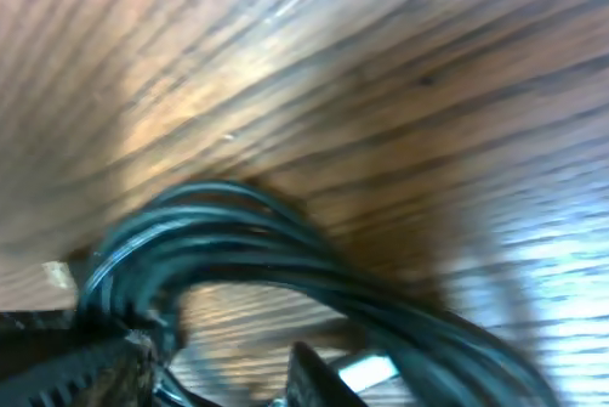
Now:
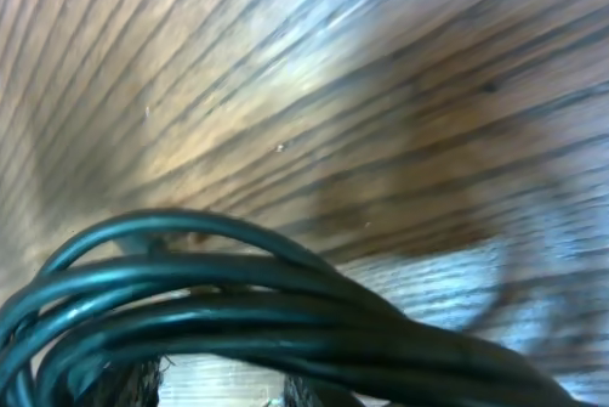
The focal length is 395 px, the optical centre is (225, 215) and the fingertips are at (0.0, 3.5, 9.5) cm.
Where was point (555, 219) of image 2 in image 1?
[488, 211]
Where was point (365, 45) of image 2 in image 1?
[311, 35]
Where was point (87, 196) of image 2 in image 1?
[36, 184]
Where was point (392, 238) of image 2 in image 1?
[335, 230]
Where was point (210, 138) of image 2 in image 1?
[159, 125]
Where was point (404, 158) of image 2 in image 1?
[349, 148]
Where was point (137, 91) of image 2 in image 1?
[86, 75]
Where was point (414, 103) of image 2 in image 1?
[358, 94]
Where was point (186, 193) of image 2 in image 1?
[136, 182]
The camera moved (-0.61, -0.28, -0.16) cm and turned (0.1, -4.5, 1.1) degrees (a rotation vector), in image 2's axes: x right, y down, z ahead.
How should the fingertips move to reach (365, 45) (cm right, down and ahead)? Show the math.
Match in image 1: (311, 35)
Lens distortion: small
Without the rotation = (311, 35) rotated by (-0.1, 4.5, -1.1) degrees = (340, 30)
Parallax in x = 340 − 365 = -25 px
Pixels from centre = 340 − 225 = 115 px
Depth = (focal length × move right − pixels from centre × move ahead) / parallax = (395 × (-0.61) − 115 × (-0.16)) / (-25) = (-240.95 − (-18.4)) / (-25) = -222.55 / (-25) = 8.9 cm
Right of the camera = (x − centre x) × depth / focal length = (365 − 225) × 8.9 / 395 = 3.2 cm
Down from the camera = (y − centre y) × depth / focal length = (45 − 215) × 8.9 / 395 = -3.8 cm
Offset = (right, down, depth) − fingertips = (3.2, -3.8, 8.9) − (0.0, 3.5, 9.5) = (3.2, -7.3, -0.6) cm
If I closed now, would that point be between the fingertips? no
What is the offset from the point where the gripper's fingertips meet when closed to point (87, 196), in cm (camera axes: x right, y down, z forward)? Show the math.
Match in image 1: (36, 184)
Lens distortion: small, but the parallax is too slight for a reliable depth
Estimated depth ≈ 16.2 cm
Right of the camera = (x − centre x) × depth / focal length = (87 − 225) × 16.2 / 395 = -5.7 cm
Down from the camera = (y − centre y) × depth / focal length = (196 − 215) × 16.2 / 395 = -0.8 cm
Offset = (right, down, depth) − fingertips = (-5.7, -0.8, 16.2) − (0.0, 3.5, 9.5) = (-5.7, -4.3, 6.7) cm
If I closed now, would that point be between the fingertips? no
